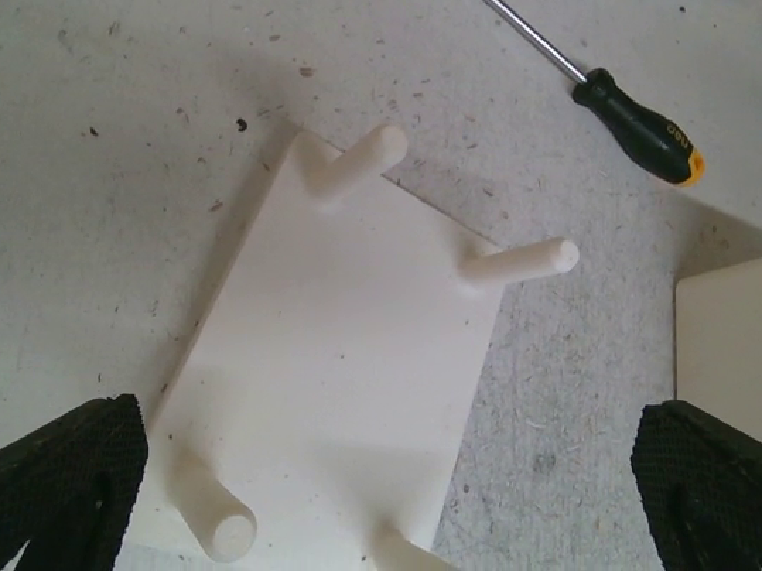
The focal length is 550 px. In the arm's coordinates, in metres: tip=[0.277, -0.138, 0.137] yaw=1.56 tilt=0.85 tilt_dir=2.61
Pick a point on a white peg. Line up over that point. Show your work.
White peg: at (381, 147)
Spot straight below the gripper: (227, 408)
Error right in the picture ≈ 0.029 m
Error up in the picture ≈ 0.084 m
Picture right, in the arm's axes = (cos(yaw), sin(yaw)) = (cos(1.56), sin(1.56)) = (0.011, 1.000)
Picture up, in the arm's axes = (-sin(yaw), cos(yaw)) = (-1.000, 0.011)
Move = error right × picture right + error up × picture up = 0.029 × (0.011, 1.000) + 0.084 × (-1.000, 0.011) = (-0.084, 0.030) m
Goal = tip + move = (0.277, -0.138) + (-0.084, 0.030) = (0.193, -0.108) m
Distance to move = √((-0.084)² + 0.030²) = 0.089 m
Lined up before the move (within 0.02 m)? 0.089 ≥ 0.02, so no
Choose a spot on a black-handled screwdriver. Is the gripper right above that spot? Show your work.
Black-handled screwdriver: at (655, 143)
Spot straight below the gripper: (227, 408)
Error right in the picture ≈ 0.236 m
Error up in the picture ≈ 0.149 m
Picture right, in the arm's axes = (cos(yaw), sin(yaw)) = (cos(1.56), sin(1.56)) = (0.011, 1.000)
Picture up, in the arm's axes = (-sin(yaw), cos(yaw)) = (-1.000, 0.011)
Move = error right × picture right + error up × picture up = 0.236 × (0.011, 1.000) + 0.149 × (-1.000, 0.011) = (-0.146, 0.238) m
Goal = tip + move = (0.277, -0.138) + (-0.146, 0.238) = (0.131, 0.100) m
Distance to move = √((-0.146)² + 0.238²) = 0.279 m
Lined up (within 0.02 m)? 0.279 ≥ 0.02, so no
